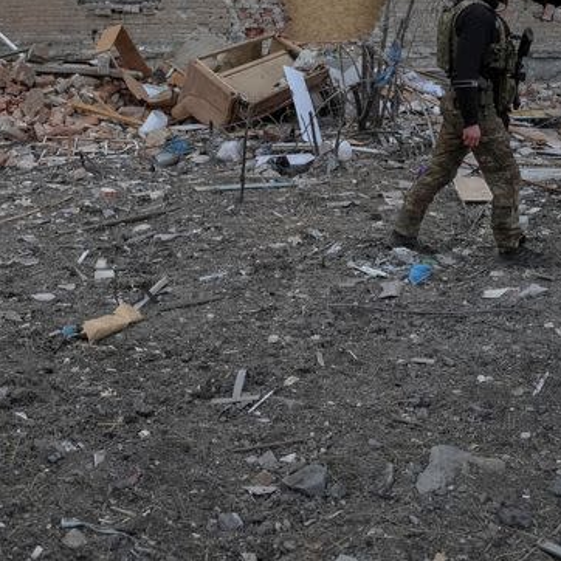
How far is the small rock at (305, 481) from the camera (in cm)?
335.0
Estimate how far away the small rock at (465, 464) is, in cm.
338.3
